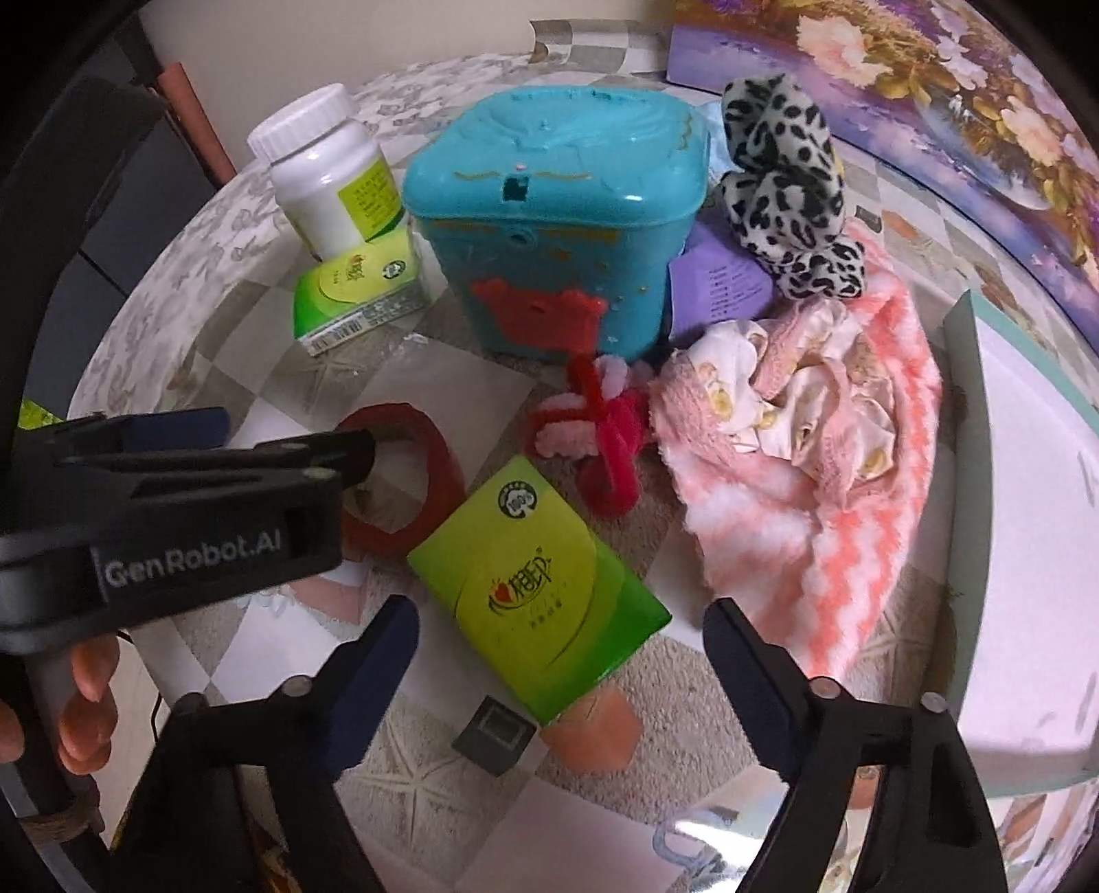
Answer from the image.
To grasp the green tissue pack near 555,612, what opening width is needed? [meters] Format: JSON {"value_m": 0.061}
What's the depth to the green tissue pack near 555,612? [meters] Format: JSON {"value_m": 0.106}
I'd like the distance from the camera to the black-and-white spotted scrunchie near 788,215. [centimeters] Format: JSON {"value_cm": 7.8}
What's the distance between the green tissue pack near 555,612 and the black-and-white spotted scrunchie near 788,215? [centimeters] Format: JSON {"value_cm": 11.9}
